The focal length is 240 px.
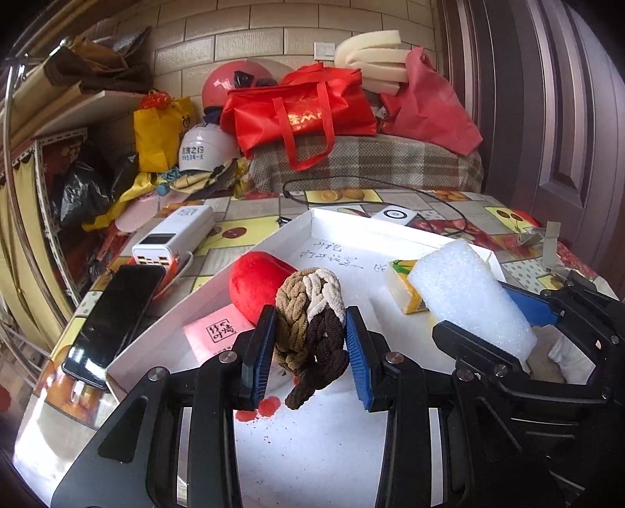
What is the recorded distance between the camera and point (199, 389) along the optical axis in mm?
61

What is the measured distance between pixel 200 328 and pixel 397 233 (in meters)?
0.23

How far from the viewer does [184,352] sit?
155 millimetres

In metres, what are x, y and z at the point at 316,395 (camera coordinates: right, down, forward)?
(0.005, 0.092, 0.140)

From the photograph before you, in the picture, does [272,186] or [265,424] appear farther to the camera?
[272,186]

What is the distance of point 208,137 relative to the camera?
0.61 metres

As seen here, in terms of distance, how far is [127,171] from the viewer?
56.8 cm

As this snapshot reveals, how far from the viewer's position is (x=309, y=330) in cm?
11.0

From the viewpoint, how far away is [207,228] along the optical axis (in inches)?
13.77

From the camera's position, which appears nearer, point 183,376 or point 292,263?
point 183,376

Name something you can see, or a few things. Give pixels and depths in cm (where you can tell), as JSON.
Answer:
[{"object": "braided rope knot", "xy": [311, 313]}, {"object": "white power bank", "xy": [176, 238], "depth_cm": 26.6}, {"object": "black phone", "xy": [113, 321], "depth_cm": 16.4}, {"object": "pink tissue pack", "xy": [215, 332], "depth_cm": 15.0}, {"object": "red plush ball", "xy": [254, 281], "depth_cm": 15.5}, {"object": "white tray", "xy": [352, 227], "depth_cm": 29.5}]

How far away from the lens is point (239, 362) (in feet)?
0.26

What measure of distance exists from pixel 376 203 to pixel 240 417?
1.407 feet

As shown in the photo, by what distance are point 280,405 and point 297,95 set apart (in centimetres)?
63.5

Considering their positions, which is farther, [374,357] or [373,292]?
[373,292]

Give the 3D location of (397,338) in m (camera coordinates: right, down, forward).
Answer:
(0.072, 0.068, 0.179)

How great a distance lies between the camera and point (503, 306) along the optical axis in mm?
101

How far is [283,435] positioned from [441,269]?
136mm
